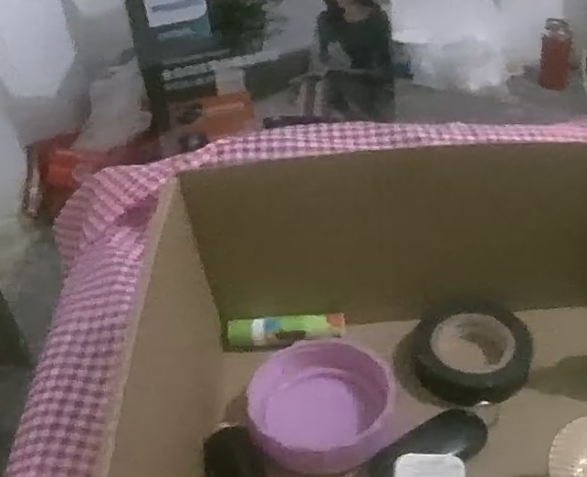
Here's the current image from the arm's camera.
Query: how far the point at (408, 291) from the point at (455, 475)
Report lengths in centimeters. Reply in plain English.
Result: Measured in 3D, the distance from the point at (408, 291) to the point at (455, 475) is 13.9 centimetres.
Query: how far the point at (295, 291) from the point at (501, 259)
Report lengths in centimeters. Reply in plain English.
Result: Measured in 3D, the distance from the point at (295, 291) to the point at (501, 259) is 11.2 centimetres.
Query: how far the point at (189, 65) from the point at (524, 133)
Report lengths in centimeters. Reply in plain English.
Result: Measured in 3D, the distance from the point at (189, 65) to the point at (524, 133) is 73.1 centimetres.
Query: Please tell me the depth of the point at (408, 291) as seen from the camera. Report lengths in centimeters. Reply in plain English.
Result: The point at (408, 291) sits 36.9 centimetres from the camera.
